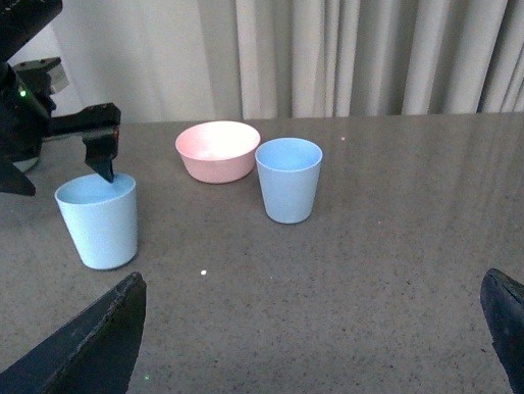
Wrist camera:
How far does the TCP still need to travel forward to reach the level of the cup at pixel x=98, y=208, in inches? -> 9.3
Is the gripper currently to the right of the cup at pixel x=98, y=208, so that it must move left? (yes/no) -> yes
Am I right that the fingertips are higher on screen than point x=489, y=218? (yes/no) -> no
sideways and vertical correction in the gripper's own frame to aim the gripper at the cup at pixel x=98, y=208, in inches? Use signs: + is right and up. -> (-6.9, -5.1)
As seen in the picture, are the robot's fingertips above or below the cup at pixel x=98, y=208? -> below
